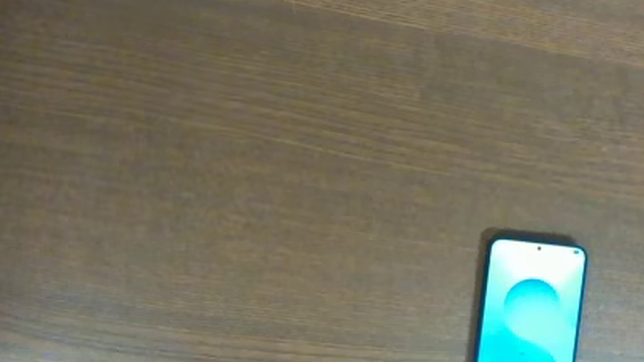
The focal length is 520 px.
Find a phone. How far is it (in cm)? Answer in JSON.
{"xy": [536, 267], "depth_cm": 38.2}
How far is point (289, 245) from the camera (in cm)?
37.7
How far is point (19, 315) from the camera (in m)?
0.363
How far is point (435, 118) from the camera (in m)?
0.384
